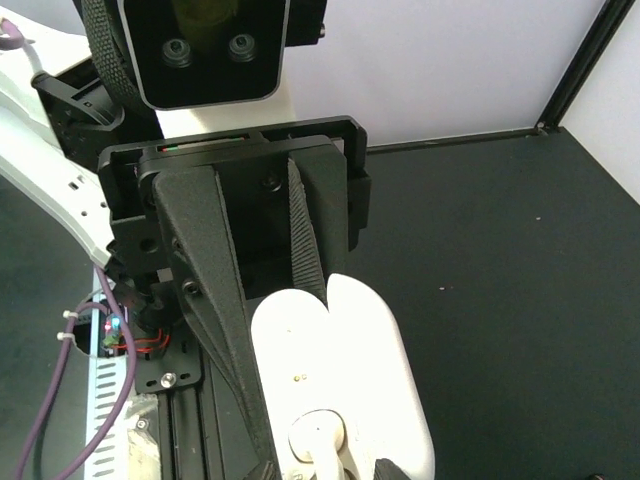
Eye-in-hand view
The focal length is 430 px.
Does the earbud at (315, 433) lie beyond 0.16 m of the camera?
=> No.
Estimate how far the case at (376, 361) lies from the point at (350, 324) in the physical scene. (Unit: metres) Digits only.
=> 0.013
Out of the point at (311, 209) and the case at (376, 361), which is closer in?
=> case at (376, 361)
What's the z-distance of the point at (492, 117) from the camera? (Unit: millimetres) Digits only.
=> 866
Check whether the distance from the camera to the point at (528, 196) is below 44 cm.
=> No.
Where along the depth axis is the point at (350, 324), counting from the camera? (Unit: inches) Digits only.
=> 4.8
